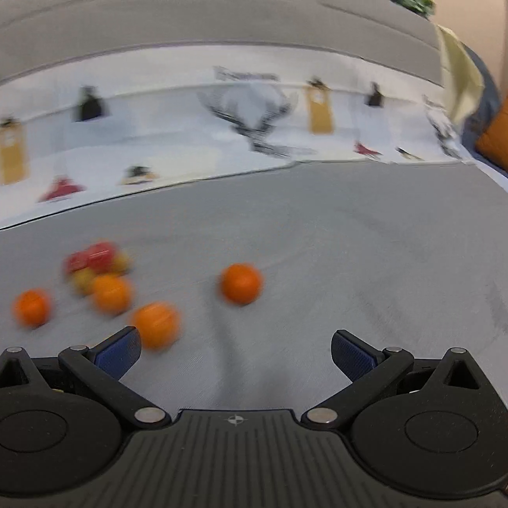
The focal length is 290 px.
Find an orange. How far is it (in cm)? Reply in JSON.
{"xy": [240, 281], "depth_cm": 24.5}
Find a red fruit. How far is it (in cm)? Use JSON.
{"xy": [102, 253], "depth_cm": 26.6}
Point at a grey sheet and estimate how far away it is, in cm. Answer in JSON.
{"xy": [425, 260], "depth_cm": 30.0}
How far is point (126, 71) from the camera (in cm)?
39.8
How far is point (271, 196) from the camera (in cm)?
39.8
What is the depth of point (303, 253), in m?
0.307
